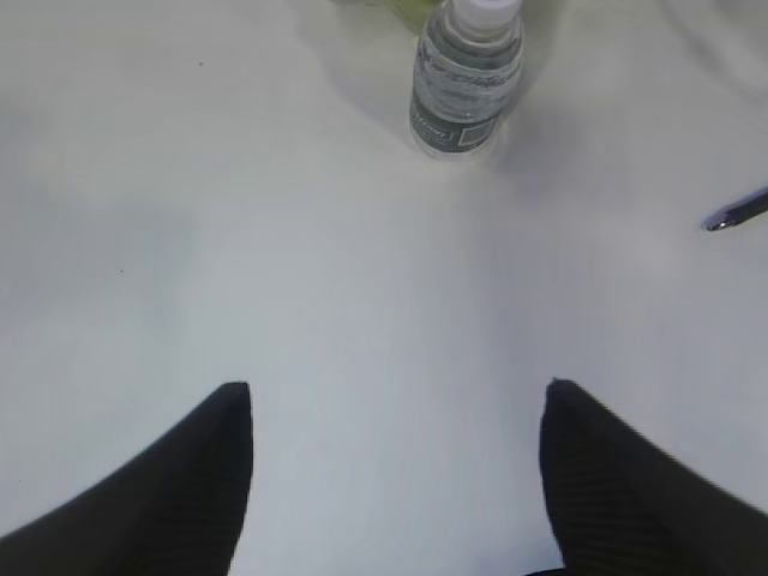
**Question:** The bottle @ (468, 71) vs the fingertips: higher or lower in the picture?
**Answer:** higher

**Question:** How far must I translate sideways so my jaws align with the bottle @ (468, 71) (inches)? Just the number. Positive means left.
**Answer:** -1.5

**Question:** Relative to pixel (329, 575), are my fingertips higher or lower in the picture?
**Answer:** higher

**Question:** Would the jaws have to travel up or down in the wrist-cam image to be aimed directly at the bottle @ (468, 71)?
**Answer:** up

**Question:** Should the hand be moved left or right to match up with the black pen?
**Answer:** right

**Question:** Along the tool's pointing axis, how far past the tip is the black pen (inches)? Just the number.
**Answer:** 11.9

